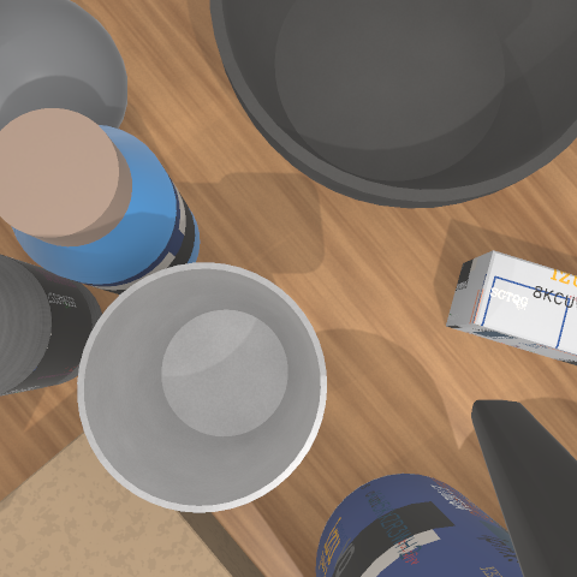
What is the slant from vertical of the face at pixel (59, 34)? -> Approx. 55°
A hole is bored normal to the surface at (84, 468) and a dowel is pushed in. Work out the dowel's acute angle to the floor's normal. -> Approx. 0°
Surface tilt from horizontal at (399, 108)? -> Approx. 0°
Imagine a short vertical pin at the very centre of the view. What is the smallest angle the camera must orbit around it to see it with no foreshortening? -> Approx. 85°
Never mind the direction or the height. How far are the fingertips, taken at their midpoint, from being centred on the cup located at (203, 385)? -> Approx. 1.2 cm
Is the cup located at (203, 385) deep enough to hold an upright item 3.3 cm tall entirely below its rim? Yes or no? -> Yes
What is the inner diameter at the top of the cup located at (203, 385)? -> Approx. 6.1 cm
